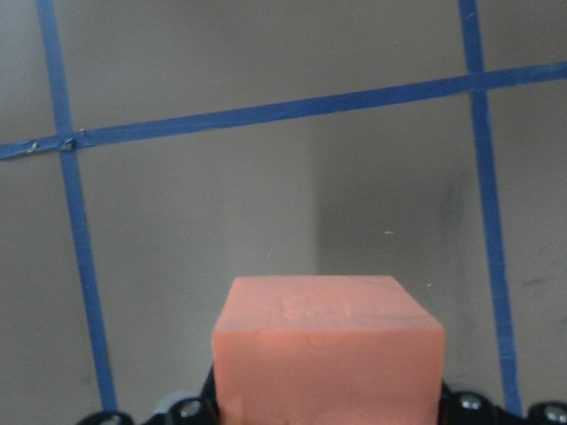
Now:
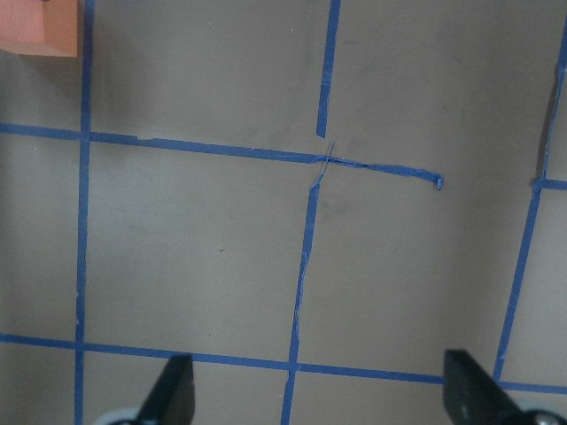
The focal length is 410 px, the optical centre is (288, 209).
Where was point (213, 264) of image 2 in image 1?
out of view
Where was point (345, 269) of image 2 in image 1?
out of view
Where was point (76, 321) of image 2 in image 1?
out of view
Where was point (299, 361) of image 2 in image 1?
out of view
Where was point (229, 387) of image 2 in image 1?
out of view
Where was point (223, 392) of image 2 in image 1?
out of view
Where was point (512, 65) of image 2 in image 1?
out of view
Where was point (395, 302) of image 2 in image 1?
out of view
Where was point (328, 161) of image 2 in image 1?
out of view
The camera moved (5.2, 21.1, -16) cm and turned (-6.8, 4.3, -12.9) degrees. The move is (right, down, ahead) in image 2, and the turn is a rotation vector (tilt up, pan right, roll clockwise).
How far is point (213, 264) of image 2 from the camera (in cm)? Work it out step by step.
Same point in image 1: out of view, so can't triangulate
Depth by eye ≈ 45.7 cm
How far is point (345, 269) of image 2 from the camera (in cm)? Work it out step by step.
Same point in image 1: out of view, so can't triangulate
Depth by eye ≈ 45.8 cm
